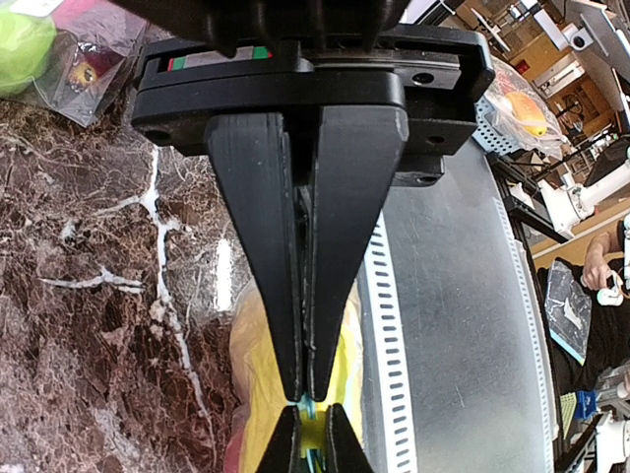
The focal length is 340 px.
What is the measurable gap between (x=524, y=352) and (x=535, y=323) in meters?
0.095

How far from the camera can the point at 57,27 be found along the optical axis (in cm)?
16.2

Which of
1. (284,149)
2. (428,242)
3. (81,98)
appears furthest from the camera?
(428,242)

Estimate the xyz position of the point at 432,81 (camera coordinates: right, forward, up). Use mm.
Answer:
(35, 84, 44)

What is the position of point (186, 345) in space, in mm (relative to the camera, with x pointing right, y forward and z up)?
(-80, 208, -71)

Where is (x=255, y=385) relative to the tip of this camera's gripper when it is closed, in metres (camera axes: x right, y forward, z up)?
(-0.022, 0.026, -0.002)

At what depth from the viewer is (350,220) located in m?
0.077

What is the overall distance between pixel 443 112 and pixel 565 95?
18.599 ft

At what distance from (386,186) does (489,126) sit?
655 millimetres

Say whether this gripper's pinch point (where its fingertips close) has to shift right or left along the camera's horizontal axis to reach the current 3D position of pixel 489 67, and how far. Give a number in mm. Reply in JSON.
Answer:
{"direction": "right", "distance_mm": 47}

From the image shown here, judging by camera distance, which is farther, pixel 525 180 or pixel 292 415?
pixel 525 180

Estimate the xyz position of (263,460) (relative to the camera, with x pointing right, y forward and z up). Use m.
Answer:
(-0.010, 0.063, -0.049)

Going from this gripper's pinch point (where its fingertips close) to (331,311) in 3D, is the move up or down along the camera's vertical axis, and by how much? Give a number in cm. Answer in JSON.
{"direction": "up", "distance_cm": 3.6}

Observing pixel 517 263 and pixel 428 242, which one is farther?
pixel 517 263

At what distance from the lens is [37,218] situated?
181 millimetres

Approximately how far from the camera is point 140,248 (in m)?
0.216

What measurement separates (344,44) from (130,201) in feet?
0.668

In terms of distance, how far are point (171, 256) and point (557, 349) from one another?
770mm

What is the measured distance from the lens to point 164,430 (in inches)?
6.94

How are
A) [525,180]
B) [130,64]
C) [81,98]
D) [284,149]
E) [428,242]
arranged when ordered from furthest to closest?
[525,180] → [428,242] → [130,64] → [81,98] → [284,149]

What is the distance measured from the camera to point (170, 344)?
0.665ft

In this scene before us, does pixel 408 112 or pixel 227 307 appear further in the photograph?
pixel 227 307

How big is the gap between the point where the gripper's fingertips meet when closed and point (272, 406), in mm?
21

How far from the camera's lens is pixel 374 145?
7.3 centimetres

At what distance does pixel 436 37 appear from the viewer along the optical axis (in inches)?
2.93

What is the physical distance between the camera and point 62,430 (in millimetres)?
142

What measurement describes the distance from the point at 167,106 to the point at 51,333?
175 mm
